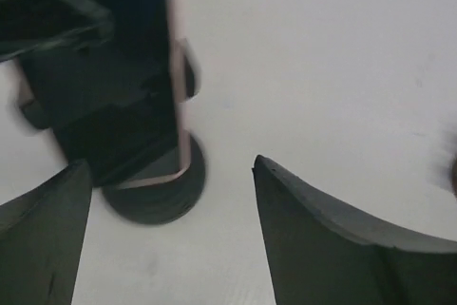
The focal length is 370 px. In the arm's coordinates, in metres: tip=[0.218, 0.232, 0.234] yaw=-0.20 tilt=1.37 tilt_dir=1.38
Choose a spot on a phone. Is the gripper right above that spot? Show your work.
Phone: at (110, 98)
Where the gripper would land: (181, 253)
Gap right in the picture: about -0.033 m
Gap up in the picture: about 0.047 m
Picture right, in the arm's axes = (cos(yaw), sin(yaw)) = (cos(-0.20), sin(-0.20)) = (0.980, -0.199)
Picture up, in the arm's axes = (-sin(yaw), cos(yaw)) = (0.199, 0.980)
Move = gap right * picture right + gap up * picture up = -0.033 * (0.980, -0.199) + 0.047 * (0.199, 0.980) = (-0.023, 0.053) m
Target = tip + move = (0.218, 0.232) + (-0.023, 0.053) = (0.195, 0.285) m
Distance to move = sqrt((-0.023)^2 + 0.053^2) = 0.058 m
Lined up (within 0.02 m)? 0.058 >= 0.02, so no
